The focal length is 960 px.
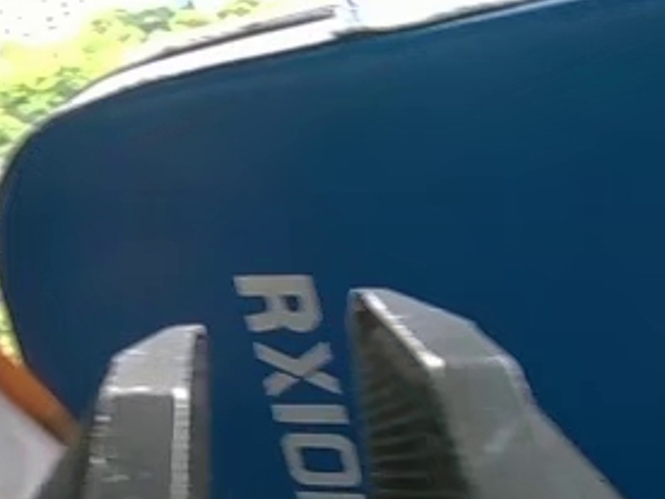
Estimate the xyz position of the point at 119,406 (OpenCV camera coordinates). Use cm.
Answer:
(-1.8, 1.3, 7.7)

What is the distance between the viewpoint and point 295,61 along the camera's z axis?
0.171 metres

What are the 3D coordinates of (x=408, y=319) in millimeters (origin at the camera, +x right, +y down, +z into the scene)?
(7, 7, 93)

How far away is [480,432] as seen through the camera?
0.074m

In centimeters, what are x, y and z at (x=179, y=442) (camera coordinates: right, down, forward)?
(-1.2, 1.5, 7.3)

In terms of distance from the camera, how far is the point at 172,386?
0.081m

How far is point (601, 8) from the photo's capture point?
0.163 m

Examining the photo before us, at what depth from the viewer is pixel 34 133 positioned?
7.12 inches

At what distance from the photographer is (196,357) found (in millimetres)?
96

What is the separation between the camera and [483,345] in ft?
0.285

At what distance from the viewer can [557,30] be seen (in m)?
0.164

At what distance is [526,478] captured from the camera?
71 millimetres
